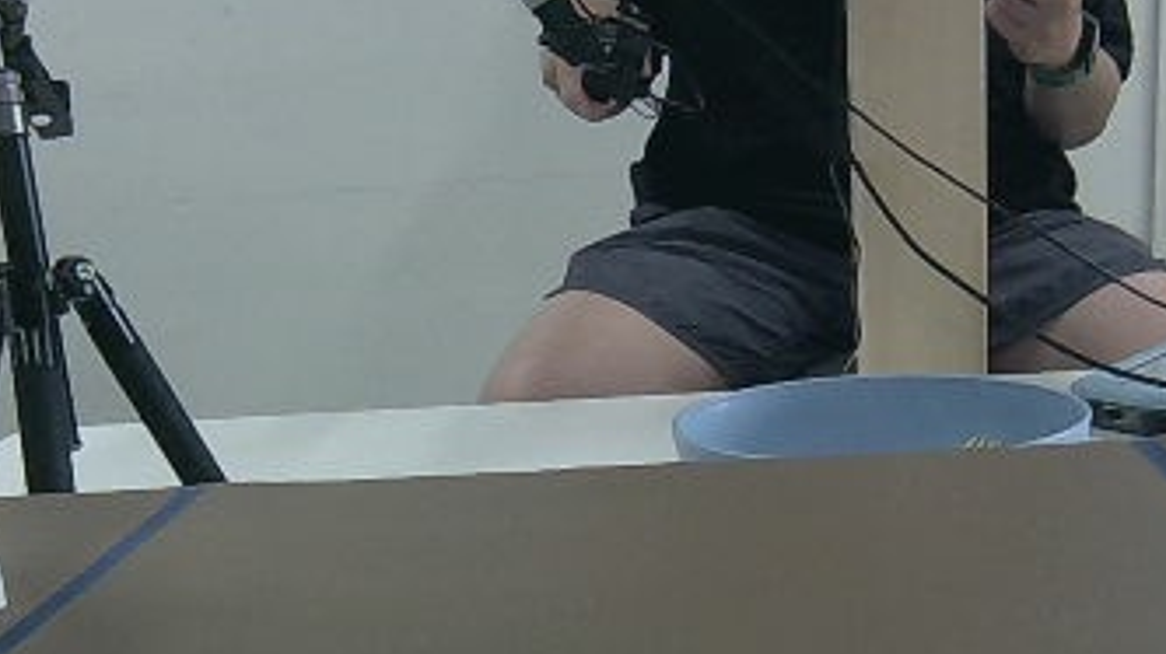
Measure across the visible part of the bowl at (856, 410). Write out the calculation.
True size ≈ 19.7 cm
Edge pixels: (673, 424), (1082, 402)
Apparent size = √((1082 − 673)² + (424 − 402)²) = 410 px
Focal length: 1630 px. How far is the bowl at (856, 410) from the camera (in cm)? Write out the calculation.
Depth = focal length × true size / apparent size = 1630 × 19.7 / 410 = 78.3 cm
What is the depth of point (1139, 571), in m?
0.508
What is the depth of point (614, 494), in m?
0.649
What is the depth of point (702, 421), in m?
0.811
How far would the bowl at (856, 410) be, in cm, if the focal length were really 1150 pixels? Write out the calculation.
Depth = focal length × true size / apparent size = 1150 × 19.7 / 410 = 55.3 cm
